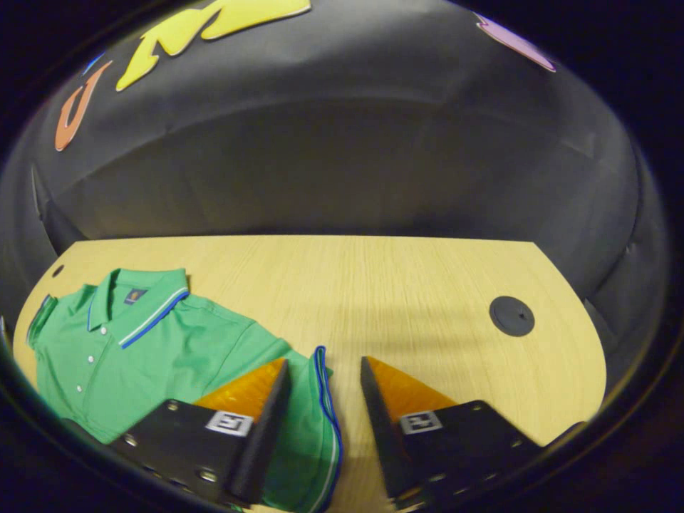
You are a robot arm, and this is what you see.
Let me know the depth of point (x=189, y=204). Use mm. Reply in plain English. Point (x=189, y=204) sits 263 millimeters from the camera.
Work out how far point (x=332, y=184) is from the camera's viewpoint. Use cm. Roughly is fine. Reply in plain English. In camera coordinates, point (x=332, y=184) has a depth of 24 centimeters.
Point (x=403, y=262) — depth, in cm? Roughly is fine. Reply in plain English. In camera coordinates, point (x=403, y=262) has a depth of 23 centimeters.
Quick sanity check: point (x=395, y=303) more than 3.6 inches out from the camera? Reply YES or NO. YES
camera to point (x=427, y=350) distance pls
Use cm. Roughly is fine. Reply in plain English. Point (x=427, y=350) is at a depth of 14 centimeters.
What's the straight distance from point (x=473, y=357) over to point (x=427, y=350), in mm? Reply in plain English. In the real scene, point (x=473, y=357) and point (x=427, y=350) are separated by 39 millimeters, point to point.
